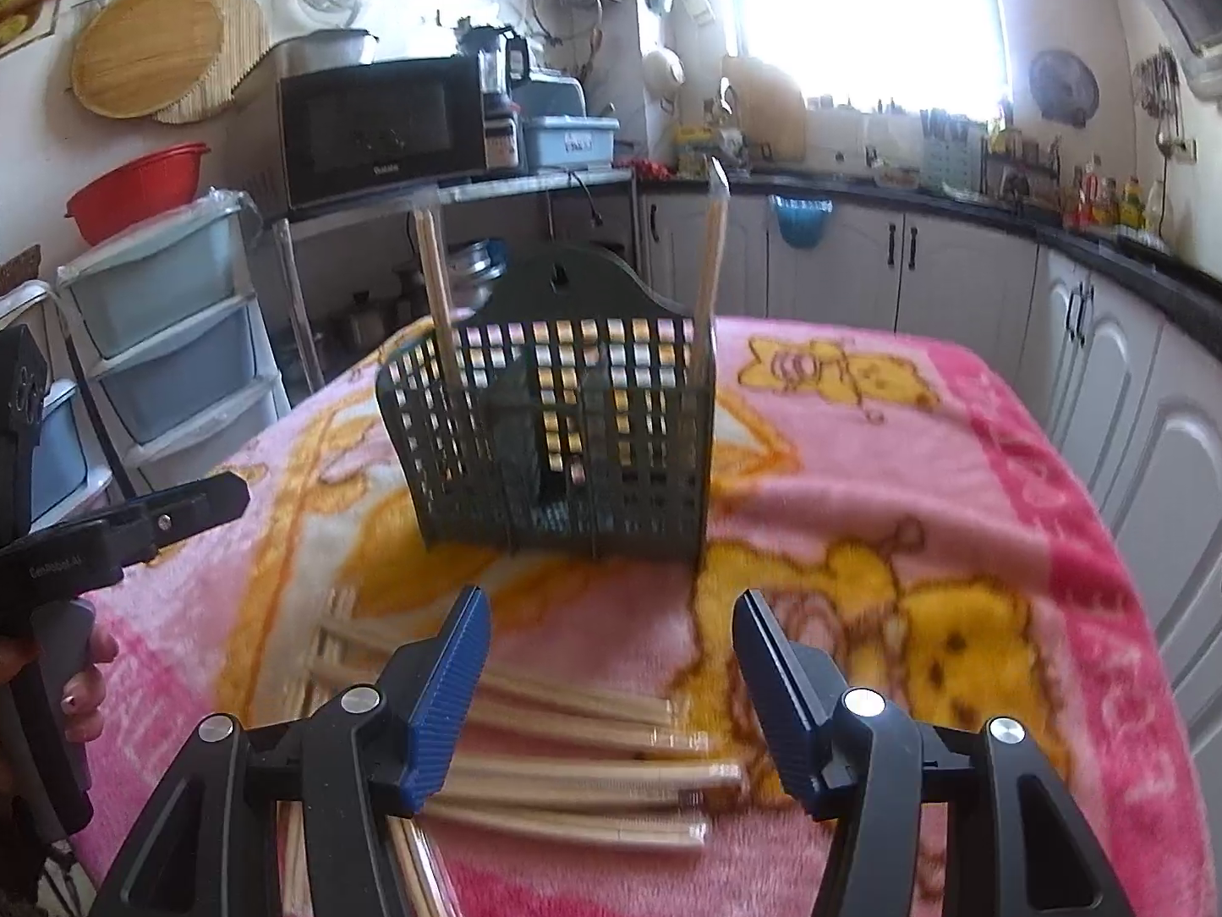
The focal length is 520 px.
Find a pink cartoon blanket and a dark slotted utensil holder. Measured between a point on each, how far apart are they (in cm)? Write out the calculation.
Pink cartoon blanket: pixel (905, 515), depth: about 28.1 cm
Dark slotted utensil holder: pixel (572, 439), depth: about 26.6 cm
Gap in the image plane: about 20.5 cm
Depth gap = 28.1 - 26.6 = 1.5 cm
Distance = sqrt(gap in the image plane^2 + depth gap^2) = sqrt(20.5^2 + 1.5^2) = 20.6 cm
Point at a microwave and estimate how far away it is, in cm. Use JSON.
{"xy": [337, 134], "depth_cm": 66.5}
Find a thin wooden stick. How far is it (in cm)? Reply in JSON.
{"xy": [501, 680], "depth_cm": 22.3}
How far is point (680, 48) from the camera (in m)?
1.579
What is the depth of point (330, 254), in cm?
108.5
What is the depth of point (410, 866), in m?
0.140
